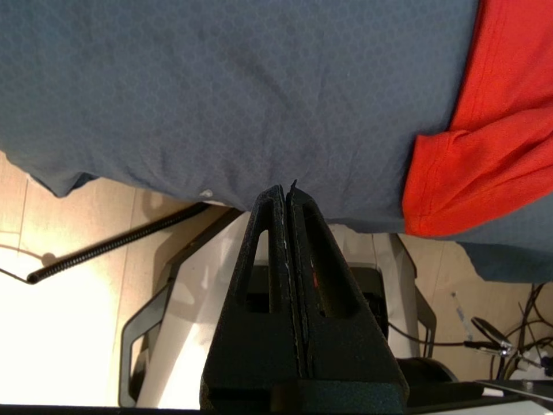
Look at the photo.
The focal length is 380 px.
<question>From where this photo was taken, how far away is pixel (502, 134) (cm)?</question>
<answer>The camera is 27.9 centimetres from pixel (502, 134).</answer>
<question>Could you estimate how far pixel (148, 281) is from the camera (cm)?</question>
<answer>76.8 centimetres or so.</answer>
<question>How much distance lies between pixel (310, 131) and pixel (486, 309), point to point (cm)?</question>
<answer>Looks like 102.4 centimetres.</answer>
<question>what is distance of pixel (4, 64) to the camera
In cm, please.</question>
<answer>I'd estimate 21.1 centimetres.</answer>
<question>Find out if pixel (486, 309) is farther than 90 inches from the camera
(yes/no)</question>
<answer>no</answer>
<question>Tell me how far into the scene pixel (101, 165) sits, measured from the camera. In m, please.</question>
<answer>It's about 0.275 metres away.</answer>
